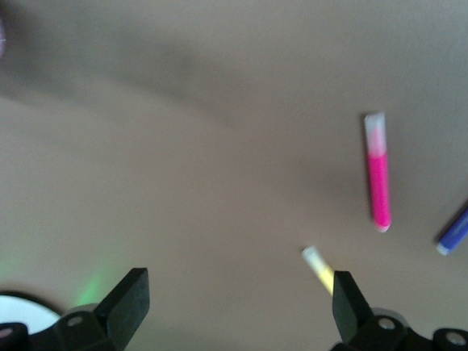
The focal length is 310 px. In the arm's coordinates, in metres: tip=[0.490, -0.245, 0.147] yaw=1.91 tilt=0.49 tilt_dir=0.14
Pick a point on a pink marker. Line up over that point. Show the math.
Pink marker: at (373, 121)
Going straight down, the gripper lands at: (265, 150)
Error right in the picture ≈ 0.091 m
Error up in the picture ≈ 0.034 m
Picture right, in the arm's axes = (cos(yaw), sin(yaw)) = (cos(1.91), sin(1.91)) = (-0.333, 0.943)
Picture up, in the arm's axes = (-sin(yaw), cos(yaw)) = (-0.943, -0.333)
Move = error right × picture right + error up × picture up = 0.091 × (-0.333, 0.943) + 0.034 × (-0.943, -0.333) = (-0.062, 0.074) m
Target = tip + move = (0.490, -0.245) + (-0.062, 0.074) = (0.428, -0.171) m
Length of the move = √((-0.062)² + 0.074²) = 0.097 m
Lined up to begin with (within 0.02 m)? 0.097 ≥ 0.02, so no
